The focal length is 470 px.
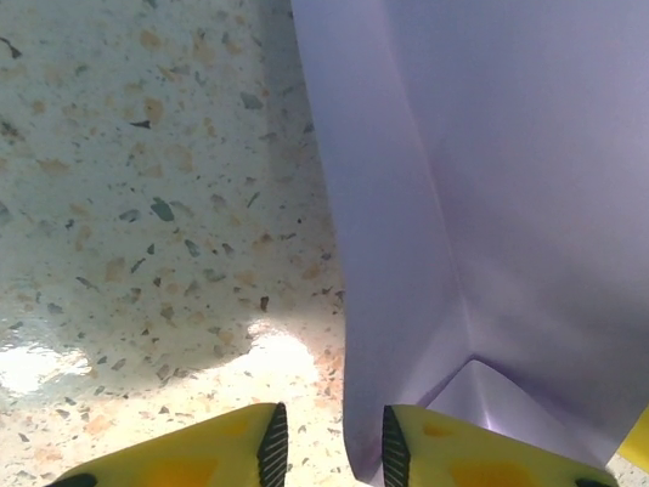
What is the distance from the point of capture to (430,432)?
7.5cm

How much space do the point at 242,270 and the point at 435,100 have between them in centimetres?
5.4

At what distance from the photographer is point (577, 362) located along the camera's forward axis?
12.6 cm

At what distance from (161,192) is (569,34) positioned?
0.291 ft

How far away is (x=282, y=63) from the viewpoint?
8.9cm

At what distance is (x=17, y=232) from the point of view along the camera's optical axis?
0.084 m

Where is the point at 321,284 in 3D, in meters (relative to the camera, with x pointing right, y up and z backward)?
(-0.001, -0.009, -0.107)

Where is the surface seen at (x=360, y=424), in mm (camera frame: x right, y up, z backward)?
(9, -47, -121)

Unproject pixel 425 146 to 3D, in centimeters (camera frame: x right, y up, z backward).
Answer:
(2.2, 2.1, -10.3)

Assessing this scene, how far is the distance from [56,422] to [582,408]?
13.3cm

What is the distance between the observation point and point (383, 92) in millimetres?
97

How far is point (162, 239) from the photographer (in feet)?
0.303

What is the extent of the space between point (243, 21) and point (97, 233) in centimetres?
4.7

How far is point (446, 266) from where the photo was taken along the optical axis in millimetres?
116

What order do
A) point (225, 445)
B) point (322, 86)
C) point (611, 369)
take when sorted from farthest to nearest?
point (611, 369)
point (322, 86)
point (225, 445)

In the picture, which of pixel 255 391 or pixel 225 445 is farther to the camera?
pixel 255 391

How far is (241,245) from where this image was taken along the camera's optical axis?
0.321ft

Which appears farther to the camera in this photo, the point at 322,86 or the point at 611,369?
the point at 611,369

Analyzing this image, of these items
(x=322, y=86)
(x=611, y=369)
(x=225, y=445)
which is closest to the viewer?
(x=225, y=445)

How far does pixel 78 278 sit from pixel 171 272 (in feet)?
0.056

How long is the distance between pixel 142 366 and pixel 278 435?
36mm

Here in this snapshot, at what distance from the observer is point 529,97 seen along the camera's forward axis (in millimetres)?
102
